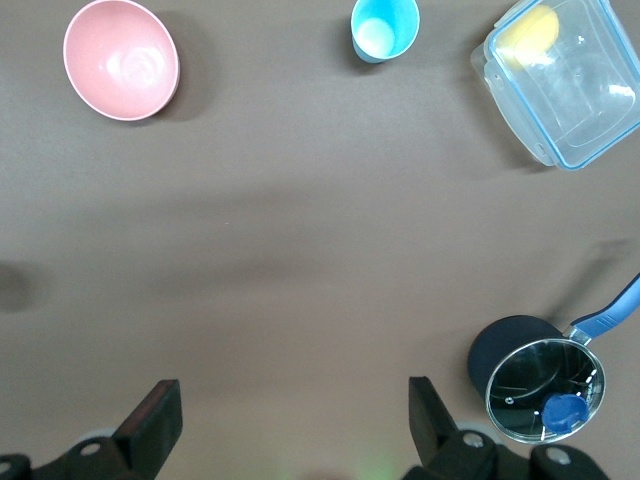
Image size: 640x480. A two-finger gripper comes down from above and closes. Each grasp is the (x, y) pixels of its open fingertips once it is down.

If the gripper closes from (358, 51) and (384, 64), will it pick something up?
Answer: No

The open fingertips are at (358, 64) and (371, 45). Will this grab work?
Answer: Yes

